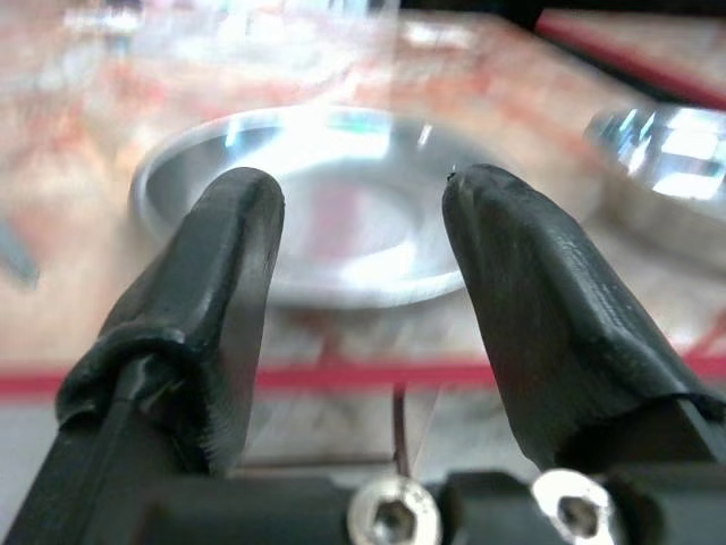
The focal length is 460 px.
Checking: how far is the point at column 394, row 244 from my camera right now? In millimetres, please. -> Approx. 231mm.
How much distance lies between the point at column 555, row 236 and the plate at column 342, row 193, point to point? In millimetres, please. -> Approx. 213mm.
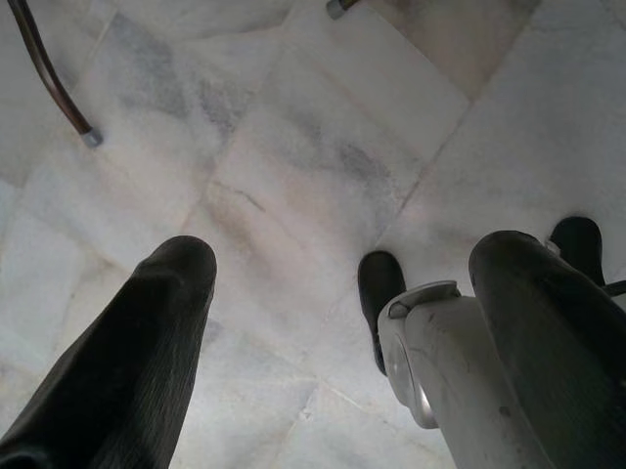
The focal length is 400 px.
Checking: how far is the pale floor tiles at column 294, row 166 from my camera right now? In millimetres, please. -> Approx. 590mm.
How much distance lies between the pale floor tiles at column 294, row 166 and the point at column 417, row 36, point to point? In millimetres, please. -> Approx. 253mm.
